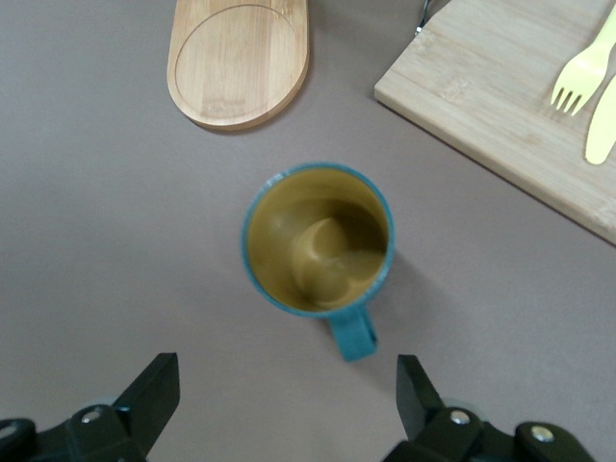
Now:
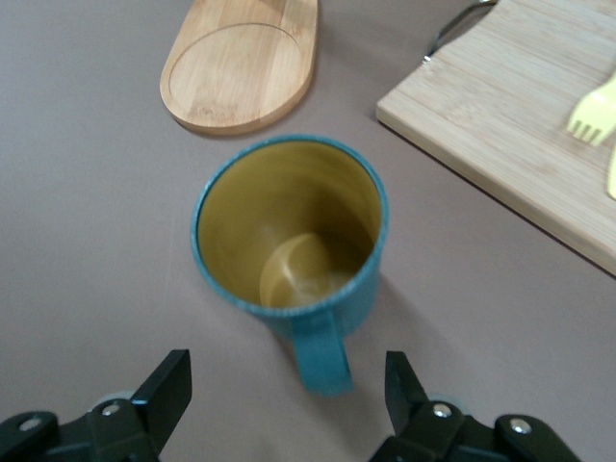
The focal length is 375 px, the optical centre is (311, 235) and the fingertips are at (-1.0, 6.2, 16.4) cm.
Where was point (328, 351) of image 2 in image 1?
[359, 332]
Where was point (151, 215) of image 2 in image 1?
[188, 214]
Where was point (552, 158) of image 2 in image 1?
[537, 128]
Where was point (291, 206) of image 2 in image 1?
[310, 206]
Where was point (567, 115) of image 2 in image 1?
[552, 82]
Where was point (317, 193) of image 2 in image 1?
[331, 195]
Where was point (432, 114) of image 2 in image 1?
[426, 92]
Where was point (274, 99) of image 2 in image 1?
[278, 89]
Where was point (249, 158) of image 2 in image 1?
[273, 190]
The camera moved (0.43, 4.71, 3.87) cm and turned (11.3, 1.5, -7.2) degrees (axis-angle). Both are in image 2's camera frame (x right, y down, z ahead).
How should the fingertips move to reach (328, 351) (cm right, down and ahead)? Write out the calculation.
Same point in image 1: (359, 332)
Lens distortion: small
With the camera's turn undone = (359, 332) rotated by (-11.3, -1.5, 7.2) degrees = (334, 421)
Parallax in y = 421 − 351 = 70 px
Pixels from centre = 421 − 235 = 186 px
Depth = (focal length × move down − pixels from centre × move ahead) ÷ parallax = (375 × 4.71 − 186 × 3.87) ÷ 70 = (1766.25 − 719.82) ÷ 70 = 1046.43 ÷ 70 = 14.9 cm
Right of the camera = (x − centre x) × depth ÷ focal length = (328 − 311) × 14.9 ÷ 375 = 0.7 cm
Down from the camera = (y − centre y) × depth ÷ focal length = (351 − 235) × 14.9 ÷ 375 = 4.6 cm
Offset = (right, down, depth) − fingertips = (0.7, 4.6, 14.9) − (-1.0, 6.2, 16.4) = (1.7, -1.6, -1.5) cm
Is that point where the fingertips would close? maybe
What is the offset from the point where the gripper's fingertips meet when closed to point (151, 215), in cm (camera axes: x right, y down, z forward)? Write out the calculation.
Same point in image 1: (188, 214)
Lens distortion: small
With the camera's turn undone = (188, 214) rotated by (-11.3, -1.5, 7.2) degrees = (175, 272)
Parallax in y = 272 − 215 = 57 px
Pixels from centre = 272 − 235 = 37 px
Depth = (focal length × move down − pixels from centre × move ahead) ÷ parallax = (375 × 4.71 − 37 × 3.87) ÷ 57 = (1766.25 − 143.19) ÷ 57 = 1623.06 ÷ 57 = 28.5 cm
Right of the camera = (x − centre x) × depth ÷ focal length = (151 − 311) × 28.5 ÷ 375 = -12.2 cm
Down from the camera = (y − centre y) × depth ÷ focal length = (215 − 235) × 28.5 ÷ 375 = -1.5 cm
Offset = (right, down, depth) − fingertips = (-12.2, -1.5, 28.5) − (-1.0, 6.2, 16.4) = (-11.2, -7.7, 12.1) cm
Is that point where the fingertips would close? no
